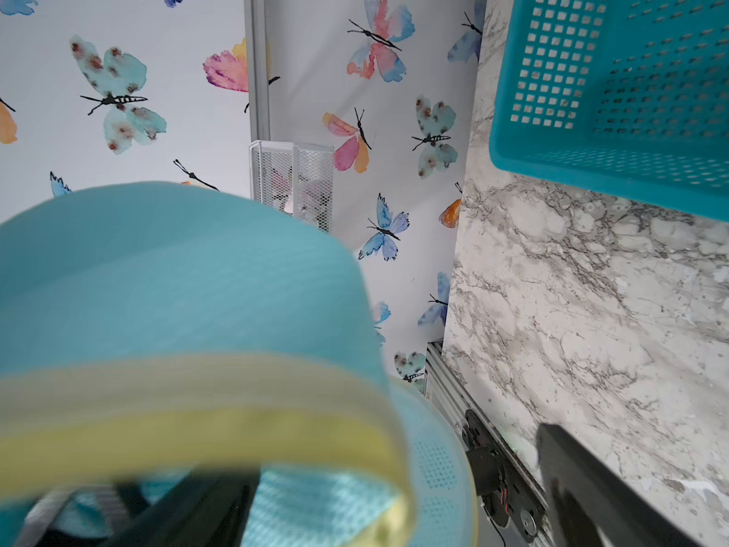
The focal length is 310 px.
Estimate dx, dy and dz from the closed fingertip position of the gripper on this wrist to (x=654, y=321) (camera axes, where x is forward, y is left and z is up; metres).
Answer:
(0.181, -0.276, 0.006)

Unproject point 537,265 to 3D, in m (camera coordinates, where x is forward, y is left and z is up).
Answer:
(0.415, -0.248, 0.011)

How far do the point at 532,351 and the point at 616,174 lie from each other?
28.7 centimetres

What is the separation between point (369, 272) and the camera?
701 mm

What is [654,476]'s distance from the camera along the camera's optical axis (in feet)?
0.920

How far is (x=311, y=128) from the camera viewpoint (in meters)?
0.587

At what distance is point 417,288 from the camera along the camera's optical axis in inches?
29.02

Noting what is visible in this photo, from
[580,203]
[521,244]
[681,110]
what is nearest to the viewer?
[681,110]

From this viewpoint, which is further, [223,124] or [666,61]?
[223,124]

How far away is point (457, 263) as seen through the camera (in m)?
0.629

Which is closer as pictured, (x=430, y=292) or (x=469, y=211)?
(x=469, y=211)

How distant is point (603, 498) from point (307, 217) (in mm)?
436

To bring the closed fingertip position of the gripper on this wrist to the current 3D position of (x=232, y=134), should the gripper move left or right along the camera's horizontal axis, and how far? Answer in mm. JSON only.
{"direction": "left", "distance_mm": 242}

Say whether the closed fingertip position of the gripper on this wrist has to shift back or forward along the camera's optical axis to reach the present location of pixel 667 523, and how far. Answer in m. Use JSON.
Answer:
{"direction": "back", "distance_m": 0.045}

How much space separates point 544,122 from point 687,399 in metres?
0.295

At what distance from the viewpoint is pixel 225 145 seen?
572mm

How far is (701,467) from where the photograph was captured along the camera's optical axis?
0.244m

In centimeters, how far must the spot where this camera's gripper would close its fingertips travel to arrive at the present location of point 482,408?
54.5

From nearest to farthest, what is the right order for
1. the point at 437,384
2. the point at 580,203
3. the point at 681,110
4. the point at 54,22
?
the point at 681,110
the point at 580,203
the point at 54,22
the point at 437,384

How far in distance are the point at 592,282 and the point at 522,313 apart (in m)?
0.124

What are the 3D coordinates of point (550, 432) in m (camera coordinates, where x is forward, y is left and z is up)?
(0.083, -0.053, -0.042)

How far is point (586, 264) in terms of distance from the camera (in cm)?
34.3

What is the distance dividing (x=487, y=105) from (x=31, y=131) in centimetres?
73.3

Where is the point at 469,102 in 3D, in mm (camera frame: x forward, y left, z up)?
(623, -223, 335)

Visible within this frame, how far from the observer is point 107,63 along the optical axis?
0.506m

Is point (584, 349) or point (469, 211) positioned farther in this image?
point (469, 211)

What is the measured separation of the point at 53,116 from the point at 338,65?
455 millimetres
